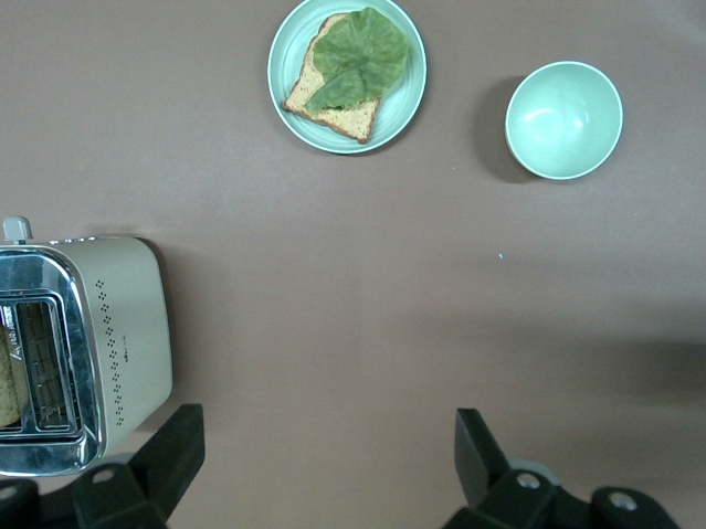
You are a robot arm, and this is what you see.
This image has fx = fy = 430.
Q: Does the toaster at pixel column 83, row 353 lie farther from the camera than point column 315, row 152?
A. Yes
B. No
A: B
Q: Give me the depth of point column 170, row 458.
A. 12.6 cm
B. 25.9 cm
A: A
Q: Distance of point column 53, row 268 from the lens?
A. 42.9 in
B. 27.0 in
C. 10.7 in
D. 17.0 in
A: D
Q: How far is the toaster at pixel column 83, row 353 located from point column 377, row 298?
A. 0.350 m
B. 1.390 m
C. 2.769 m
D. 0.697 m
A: A
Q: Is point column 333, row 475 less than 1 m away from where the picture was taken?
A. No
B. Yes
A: B
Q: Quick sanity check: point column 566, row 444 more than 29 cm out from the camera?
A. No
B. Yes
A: B
